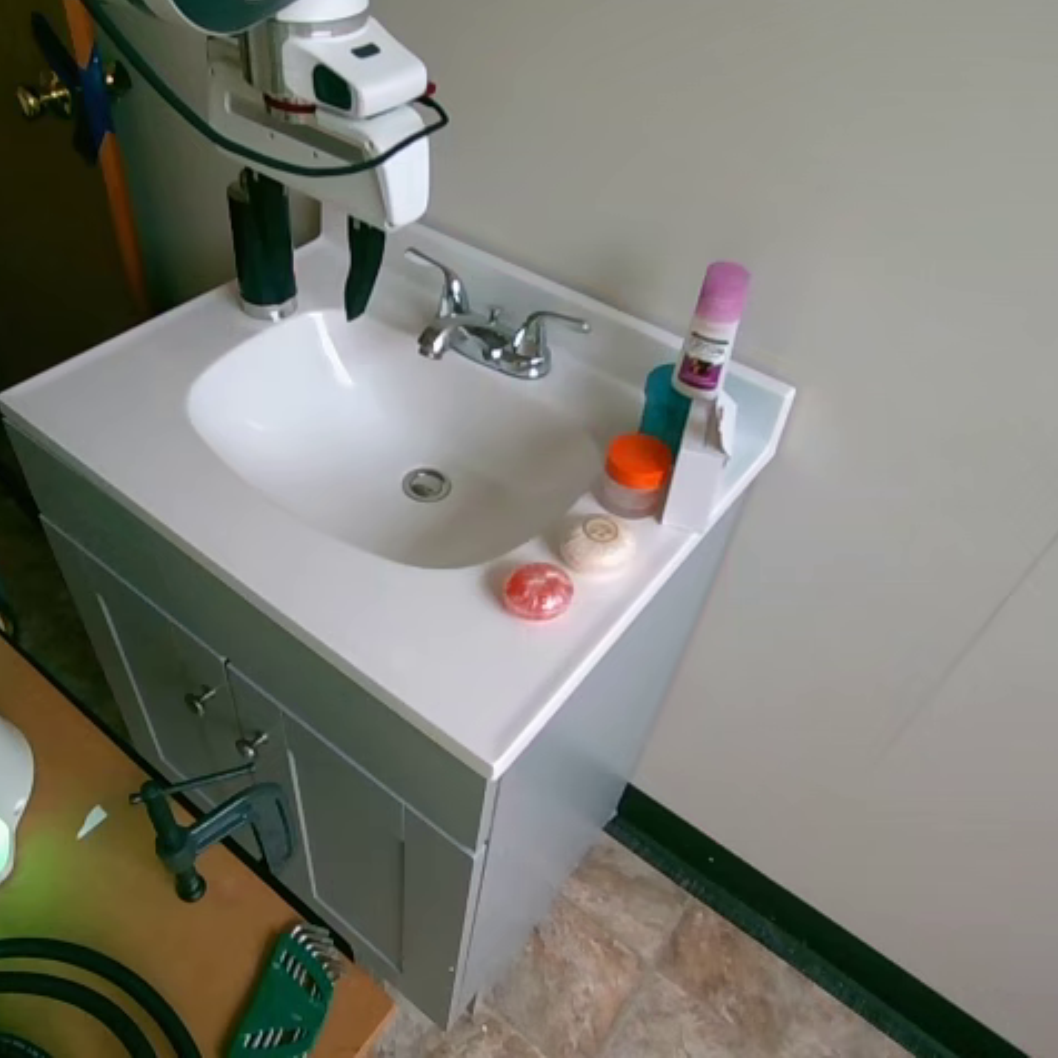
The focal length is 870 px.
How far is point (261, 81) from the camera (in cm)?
57.3
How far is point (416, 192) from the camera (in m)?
0.598
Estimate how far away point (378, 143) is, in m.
0.560
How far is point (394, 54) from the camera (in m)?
0.561
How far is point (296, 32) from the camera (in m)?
0.544
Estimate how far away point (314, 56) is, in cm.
54.4
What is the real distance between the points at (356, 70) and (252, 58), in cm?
7.8
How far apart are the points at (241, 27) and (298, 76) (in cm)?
5.0
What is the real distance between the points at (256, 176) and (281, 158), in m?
0.048
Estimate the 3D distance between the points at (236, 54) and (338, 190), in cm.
12.4
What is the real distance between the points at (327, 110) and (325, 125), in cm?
2.7
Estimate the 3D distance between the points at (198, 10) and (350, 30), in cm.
11.9
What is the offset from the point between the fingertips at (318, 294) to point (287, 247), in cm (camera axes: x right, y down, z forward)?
-2.6, -3.9, 0.2
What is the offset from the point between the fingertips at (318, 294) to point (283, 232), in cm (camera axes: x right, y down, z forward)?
-2.8, -4.8, -1.0
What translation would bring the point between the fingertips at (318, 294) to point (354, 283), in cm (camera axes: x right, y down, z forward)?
3.5, 0.6, -5.5
